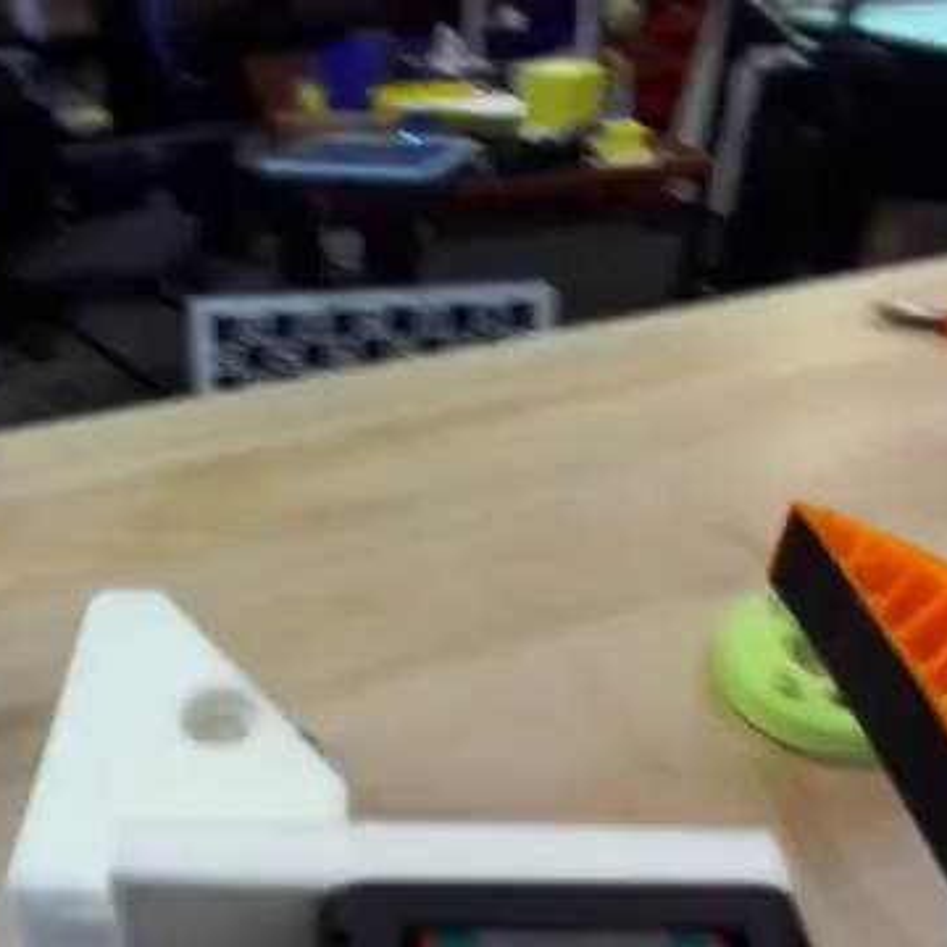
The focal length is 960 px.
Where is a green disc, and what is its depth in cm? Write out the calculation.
Pixel: (779, 693)
Edge pixels: (731, 613), (820, 756)
Span in pixels = sqrt((820 - 731)^2 + (756 - 613)^2) = 168 px
True span ≈ 7.0 cm
Distance = focal length * true span / span in pixels = 960 * 7.0 / 168 = 40.0 cm
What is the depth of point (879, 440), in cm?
58.4
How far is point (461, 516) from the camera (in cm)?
53.2
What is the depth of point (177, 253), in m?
2.394
